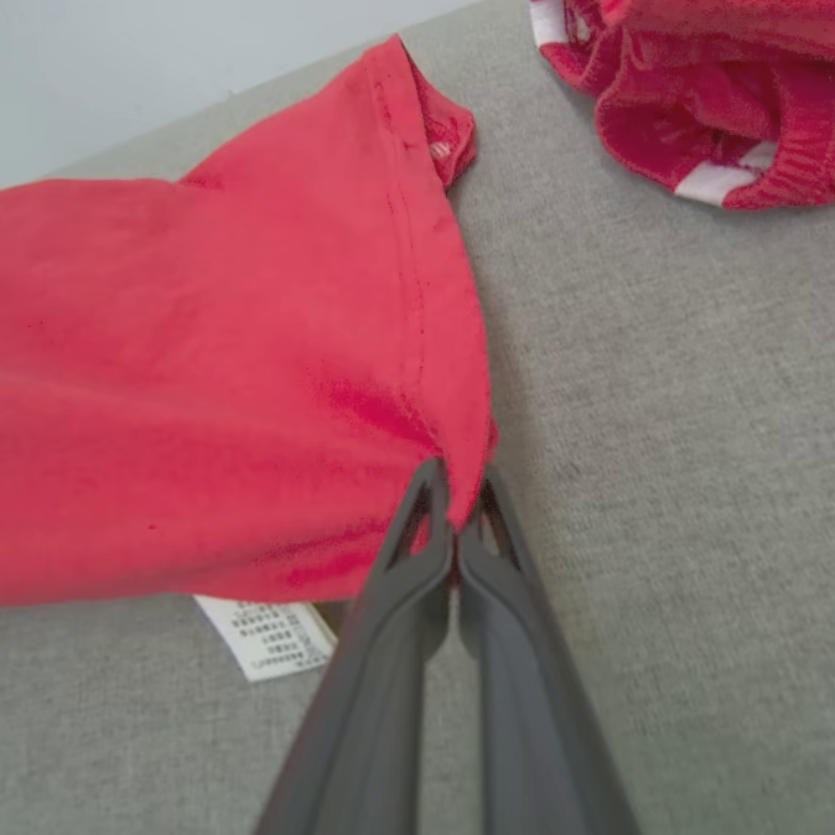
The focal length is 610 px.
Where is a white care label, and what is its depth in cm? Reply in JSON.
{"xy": [266, 638], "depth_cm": 13.7}
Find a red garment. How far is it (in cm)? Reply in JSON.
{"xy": [107, 377], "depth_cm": 17.5}
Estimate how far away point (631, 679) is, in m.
0.120
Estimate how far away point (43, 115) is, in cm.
58.4
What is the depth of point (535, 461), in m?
0.148
